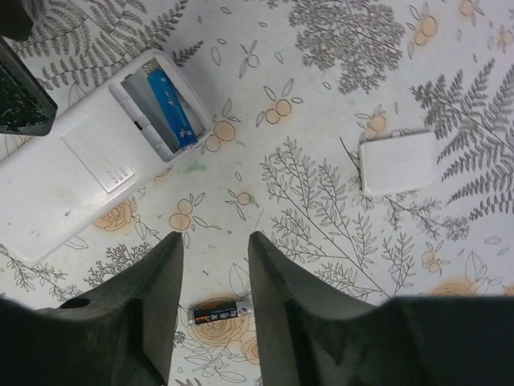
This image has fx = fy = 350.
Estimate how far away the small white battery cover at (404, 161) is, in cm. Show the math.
Physical span ≈ 5.1 cm
Edges: (359, 170), (436, 156)
Span in pixels = √((436 − 359)² + (170 − 156)²) = 78 px
Distance = focal length × physical span ÷ span in pixels = 350 × 5.1 ÷ 78 = 22.9 cm
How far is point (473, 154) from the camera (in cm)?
22.5
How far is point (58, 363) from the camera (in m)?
0.04
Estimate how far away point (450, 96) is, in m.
0.21
